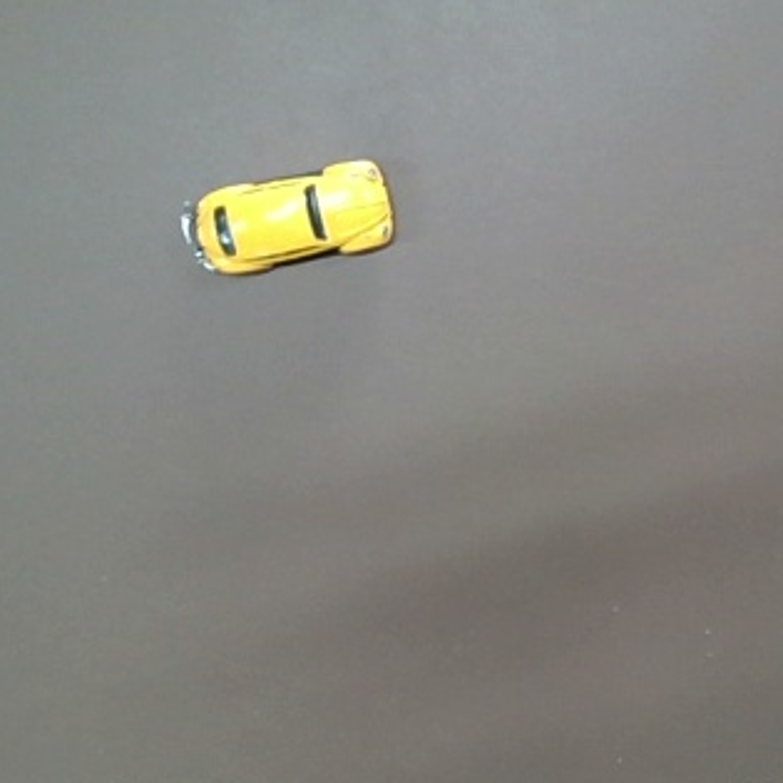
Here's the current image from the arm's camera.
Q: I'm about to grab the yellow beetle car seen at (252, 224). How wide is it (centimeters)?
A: My estimate is 4.2 centimeters.
